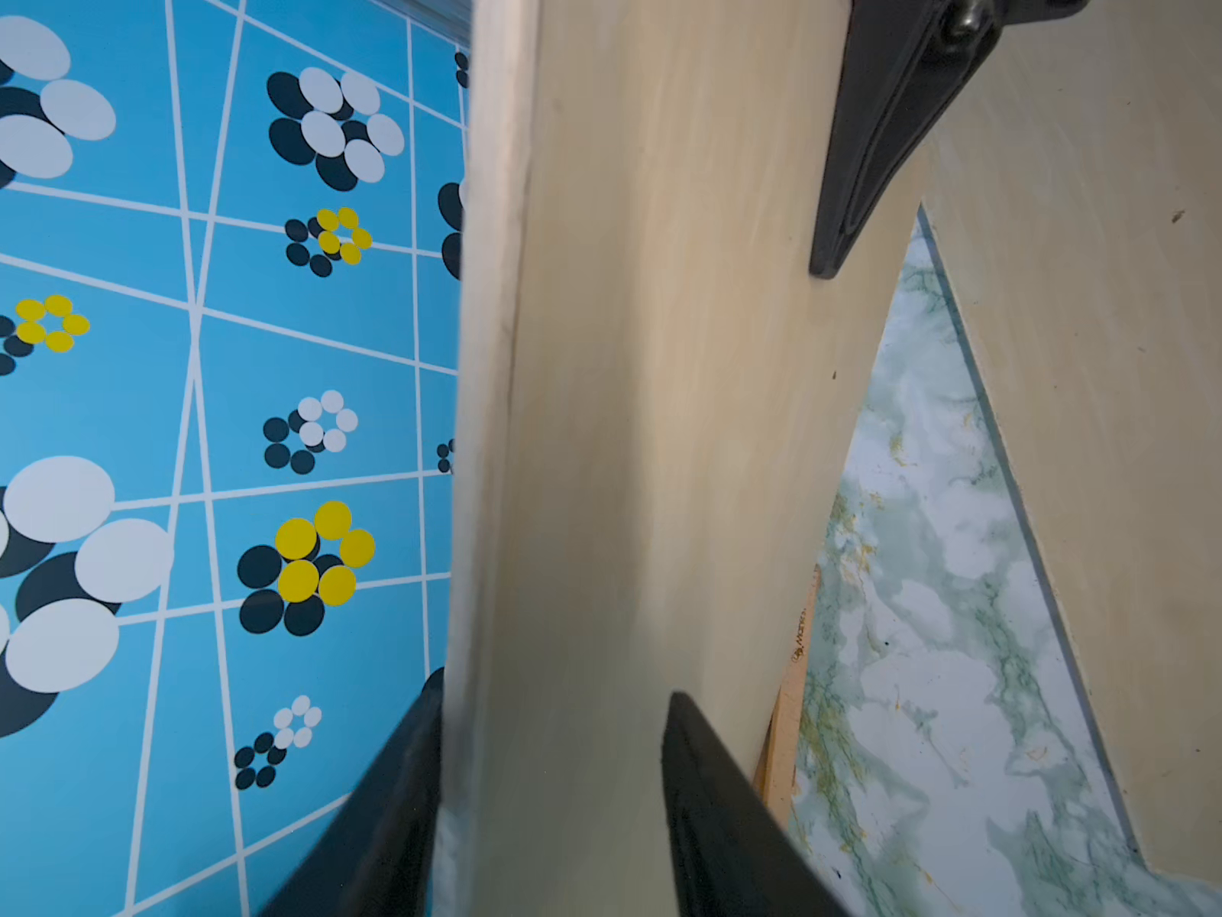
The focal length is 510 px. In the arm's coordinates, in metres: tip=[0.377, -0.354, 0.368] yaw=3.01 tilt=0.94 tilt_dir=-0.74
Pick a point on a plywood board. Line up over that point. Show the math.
Plywood board: at (1092, 186)
Where the gripper would land: (543, 721)
Error right in the picture: about 0.062 m
Error up in the picture: about 0.176 m
Picture right, in the arm's axes = (cos(yaw), sin(yaw)) = (cos(3.01), sin(3.01)) = (-0.991, 0.131)
Picture up, in the arm's axes = (-sin(yaw), cos(yaw)) = (-0.131, -0.991)
Move = error right * picture right + error up * picture up = 0.062 * (-0.991, 0.131) + 0.176 * (-0.131, -0.991) = (-0.084, -0.166) m
New position = tip + move = (0.377, -0.354) + (-0.084, -0.166) = (0.293, -0.520) m
Distance to move = sqrt((-0.084)^2 + (-0.166)^2) = 0.186 m
Lined up already (within 0.02 m)? 0.186 >= 0.02, so no
